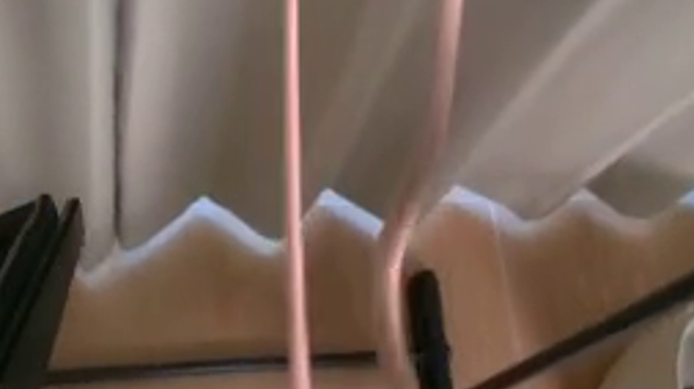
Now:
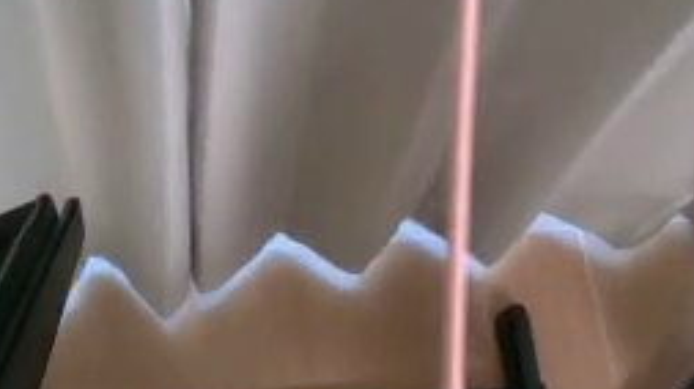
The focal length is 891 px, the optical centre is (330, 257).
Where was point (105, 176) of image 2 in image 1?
[31, 132]
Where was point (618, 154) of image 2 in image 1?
[523, 131]
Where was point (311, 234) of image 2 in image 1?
[232, 199]
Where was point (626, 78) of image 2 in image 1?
[527, 60]
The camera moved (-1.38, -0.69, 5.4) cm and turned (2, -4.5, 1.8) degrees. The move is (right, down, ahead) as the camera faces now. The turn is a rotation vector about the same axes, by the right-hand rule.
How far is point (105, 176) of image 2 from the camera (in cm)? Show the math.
Same point in image 1: (31, 132)
Lens distortion: small
Without the rotation = (31, 132) rotated by (-2, 4.5, -1.8) degrees = (105, 174)
Shift in y = 174 - 176 = -2 px, too small to triangulate
Depth by eye ≈ 86.9 cm
